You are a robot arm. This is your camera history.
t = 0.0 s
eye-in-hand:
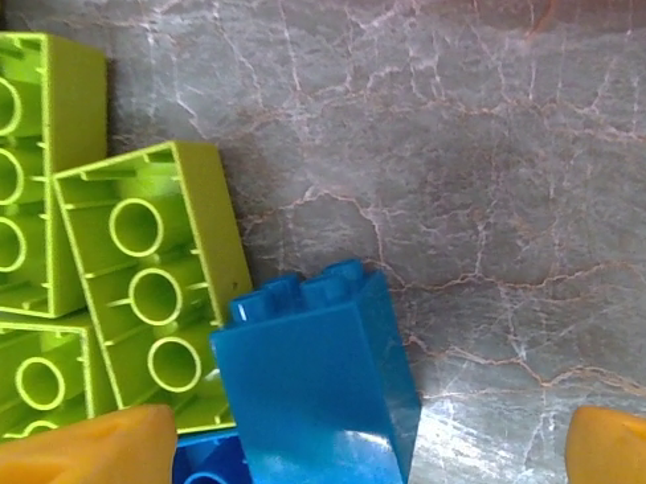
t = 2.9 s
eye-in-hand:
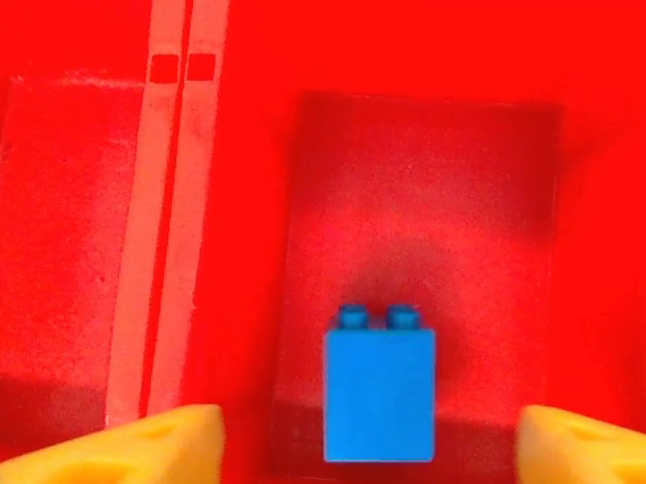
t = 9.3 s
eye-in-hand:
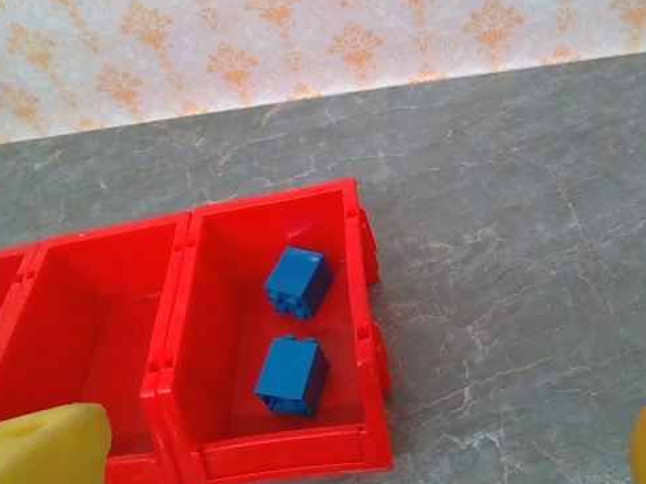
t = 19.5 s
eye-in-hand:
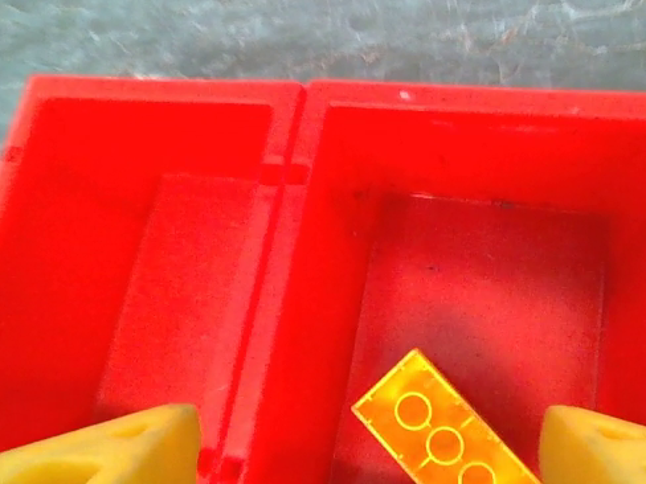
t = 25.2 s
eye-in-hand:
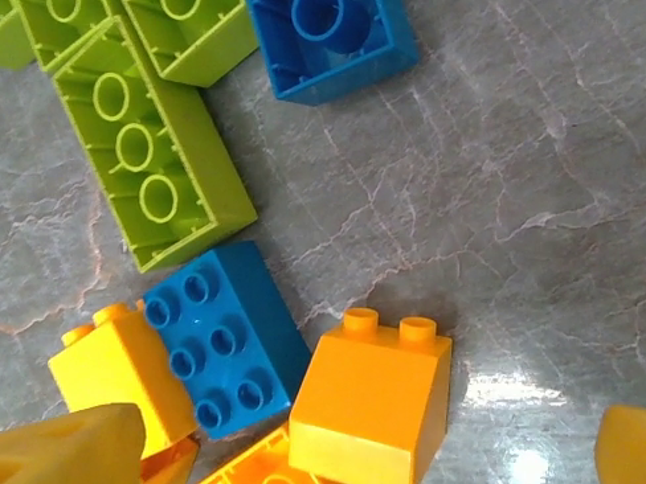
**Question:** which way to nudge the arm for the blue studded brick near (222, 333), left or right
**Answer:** left

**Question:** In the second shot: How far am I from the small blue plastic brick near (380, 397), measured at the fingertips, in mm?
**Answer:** 54 mm

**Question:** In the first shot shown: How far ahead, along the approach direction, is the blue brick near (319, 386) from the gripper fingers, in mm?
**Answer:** 9 mm

